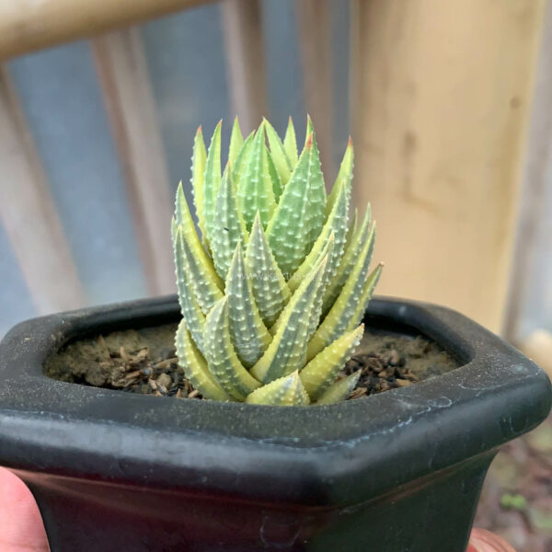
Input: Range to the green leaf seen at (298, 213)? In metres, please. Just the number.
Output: 0.160
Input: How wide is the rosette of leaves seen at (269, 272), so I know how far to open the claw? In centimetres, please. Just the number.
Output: 3.8
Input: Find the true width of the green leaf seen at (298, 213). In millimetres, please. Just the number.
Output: 9
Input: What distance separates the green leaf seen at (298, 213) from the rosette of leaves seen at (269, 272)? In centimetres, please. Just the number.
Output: 1.3
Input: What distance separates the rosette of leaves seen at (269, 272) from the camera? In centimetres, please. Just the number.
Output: 15.6
